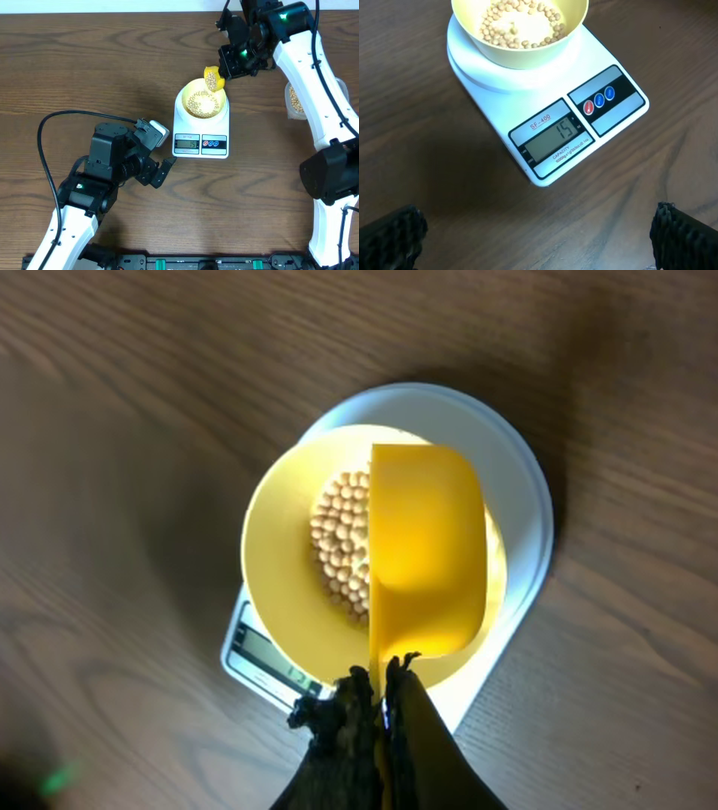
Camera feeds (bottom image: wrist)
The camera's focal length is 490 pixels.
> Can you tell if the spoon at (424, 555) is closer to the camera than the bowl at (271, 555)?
yep
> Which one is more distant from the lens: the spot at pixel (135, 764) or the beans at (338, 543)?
the spot at pixel (135, 764)
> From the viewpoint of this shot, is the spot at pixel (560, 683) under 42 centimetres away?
yep
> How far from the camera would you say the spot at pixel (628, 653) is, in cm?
25.3 centimetres
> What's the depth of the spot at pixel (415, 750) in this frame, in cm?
6.5 centimetres
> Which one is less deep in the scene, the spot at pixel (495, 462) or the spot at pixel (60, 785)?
the spot at pixel (495, 462)
